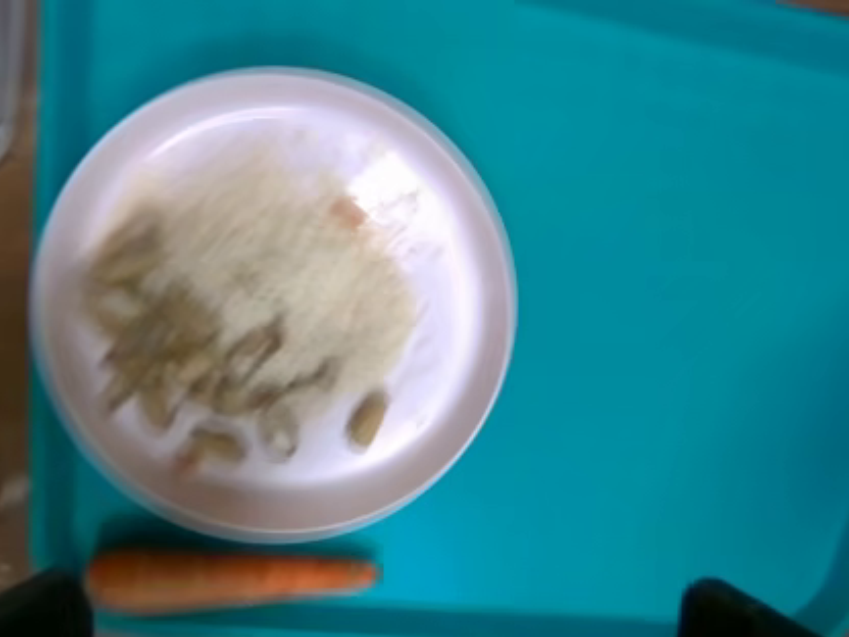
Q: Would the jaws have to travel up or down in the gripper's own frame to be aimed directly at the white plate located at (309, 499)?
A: down
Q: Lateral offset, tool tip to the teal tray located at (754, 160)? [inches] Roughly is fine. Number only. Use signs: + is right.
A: +6
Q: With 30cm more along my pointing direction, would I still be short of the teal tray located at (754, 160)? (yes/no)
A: No
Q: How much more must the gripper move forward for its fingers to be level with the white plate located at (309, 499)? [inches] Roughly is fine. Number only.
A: 7
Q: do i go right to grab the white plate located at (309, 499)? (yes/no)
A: No
